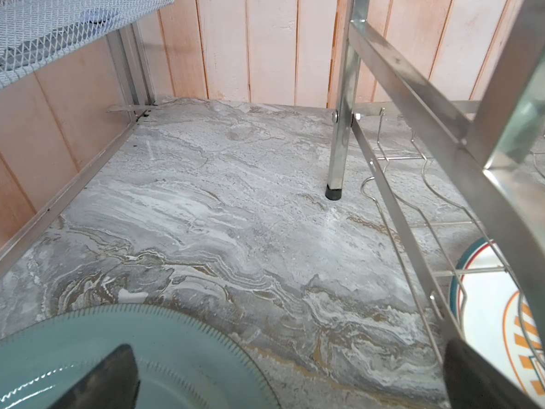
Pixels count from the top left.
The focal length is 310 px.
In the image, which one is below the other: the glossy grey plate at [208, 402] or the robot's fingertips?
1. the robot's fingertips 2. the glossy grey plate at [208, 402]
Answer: 2
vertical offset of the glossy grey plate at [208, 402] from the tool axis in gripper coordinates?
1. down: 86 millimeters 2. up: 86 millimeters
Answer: 1
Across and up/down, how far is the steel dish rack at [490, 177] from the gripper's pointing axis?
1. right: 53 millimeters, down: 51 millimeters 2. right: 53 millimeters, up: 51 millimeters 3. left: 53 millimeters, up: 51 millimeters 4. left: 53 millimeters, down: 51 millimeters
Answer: 2
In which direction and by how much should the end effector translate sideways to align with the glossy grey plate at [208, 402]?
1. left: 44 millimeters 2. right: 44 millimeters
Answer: 1
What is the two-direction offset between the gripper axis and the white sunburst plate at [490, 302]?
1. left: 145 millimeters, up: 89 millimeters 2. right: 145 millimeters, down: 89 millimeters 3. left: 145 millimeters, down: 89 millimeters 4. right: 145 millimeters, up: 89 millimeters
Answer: 2
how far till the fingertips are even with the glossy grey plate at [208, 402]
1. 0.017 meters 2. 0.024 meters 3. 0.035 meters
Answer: 3
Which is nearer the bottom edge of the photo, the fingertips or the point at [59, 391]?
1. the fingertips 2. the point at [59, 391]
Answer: 2
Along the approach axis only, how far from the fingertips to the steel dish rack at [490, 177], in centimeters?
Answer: 1.1 centimeters
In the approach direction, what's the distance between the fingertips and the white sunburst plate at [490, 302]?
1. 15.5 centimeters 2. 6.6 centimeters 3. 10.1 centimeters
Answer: 3
